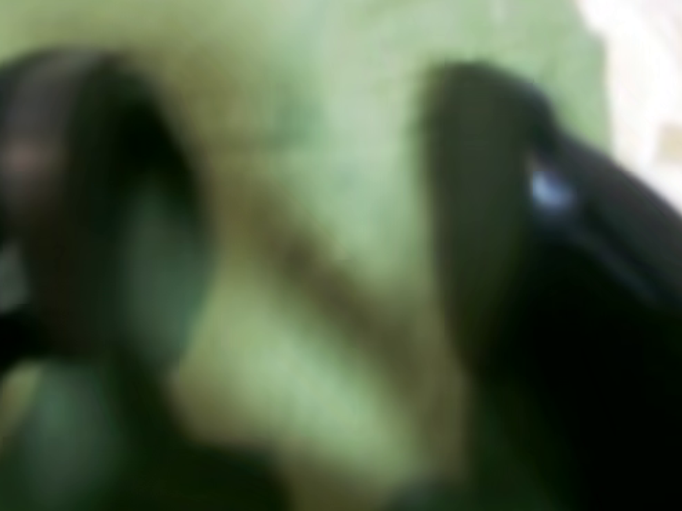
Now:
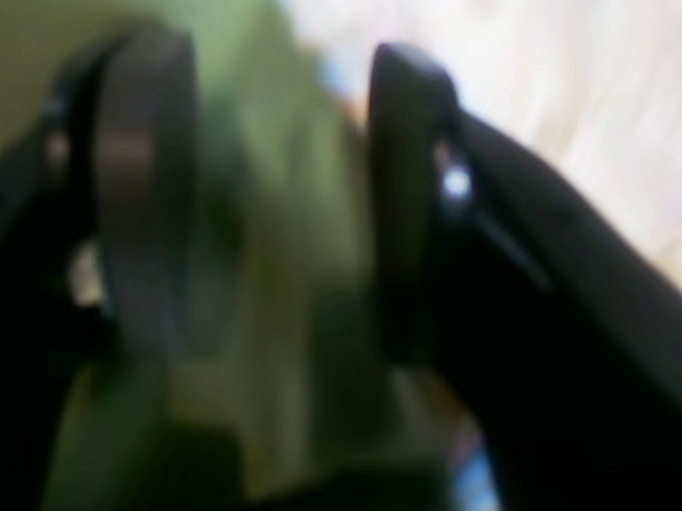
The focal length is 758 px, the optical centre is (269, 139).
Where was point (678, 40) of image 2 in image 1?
out of view
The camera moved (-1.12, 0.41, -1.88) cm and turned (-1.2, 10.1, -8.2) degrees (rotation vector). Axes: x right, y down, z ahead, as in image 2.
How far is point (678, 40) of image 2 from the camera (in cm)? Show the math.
Match in image 1: out of view, so can't triangulate
Depth ≈ 15.6 cm
